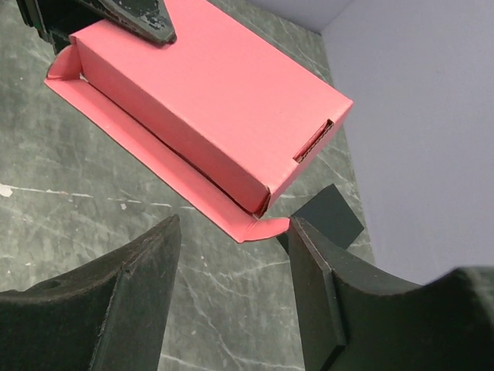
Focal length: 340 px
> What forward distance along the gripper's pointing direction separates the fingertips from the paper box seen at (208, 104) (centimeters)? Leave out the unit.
4.8
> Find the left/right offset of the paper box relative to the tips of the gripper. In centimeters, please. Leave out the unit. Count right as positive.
-1.3
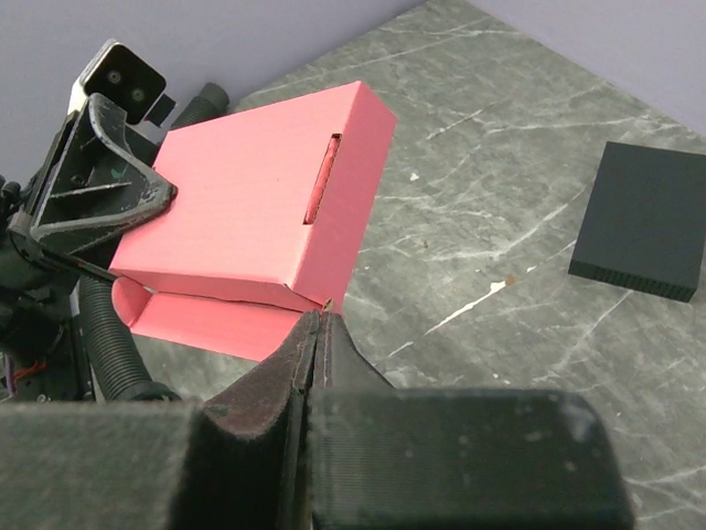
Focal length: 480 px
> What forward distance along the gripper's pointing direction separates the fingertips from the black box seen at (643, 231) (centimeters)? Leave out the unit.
22.3
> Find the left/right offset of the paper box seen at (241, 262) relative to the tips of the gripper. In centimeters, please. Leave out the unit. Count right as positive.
-3.0
